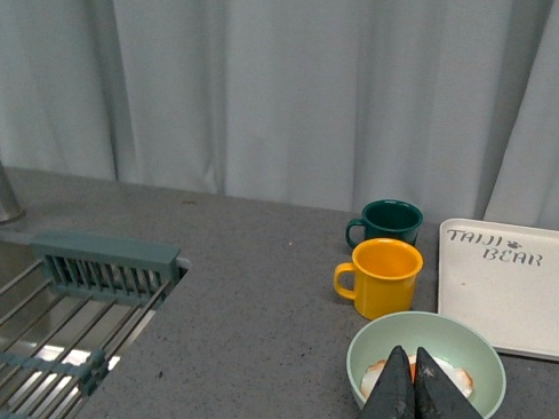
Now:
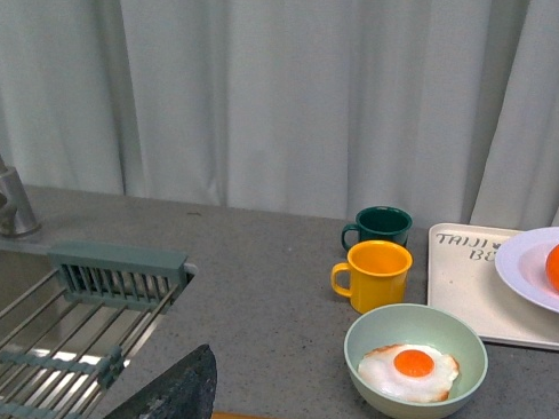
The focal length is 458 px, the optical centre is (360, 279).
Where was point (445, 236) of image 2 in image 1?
[457, 232]
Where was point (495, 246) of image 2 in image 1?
[511, 245]
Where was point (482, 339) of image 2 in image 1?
[497, 350]
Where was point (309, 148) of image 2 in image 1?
[313, 134]
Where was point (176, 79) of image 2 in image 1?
[170, 57]
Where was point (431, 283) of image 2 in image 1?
[442, 285]
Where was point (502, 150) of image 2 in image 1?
[522, 142]
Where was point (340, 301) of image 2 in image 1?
[343, 303]
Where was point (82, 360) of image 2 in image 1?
[67, 358]
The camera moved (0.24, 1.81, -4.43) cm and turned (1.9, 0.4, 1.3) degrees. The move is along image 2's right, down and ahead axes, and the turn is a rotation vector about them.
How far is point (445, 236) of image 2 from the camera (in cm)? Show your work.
In image 1: (457, 232)
Lens distortion: small
Corrected for the turn = (457, 232) rotated by (-1.9, -0.4, -1.3) degrees = (452, 245)
Disparity in y = 245 - 236 = 9 px, too small to triangulate
Depth by eye ~ 72.5 cm
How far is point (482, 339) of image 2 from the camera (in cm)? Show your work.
In image 1: (497, 350)
Lens distortion: small
Corrected for the turn = (497, 350) rotated by (-1.9, -0.4, -1.3) degrees = (496, 362)
Disparity in y = 362 - 339 = 23 px
Pixels from centre = 362 - 279 = 83 px
Depth = (focal length * move down - pixels from centre * move ahead) / disparity = (458 * 1.81 - 83 * (-4.43)) / 23 = (828.98 - (-367.69)) / 23 = 1196.67 / 23 = 52.0 cm
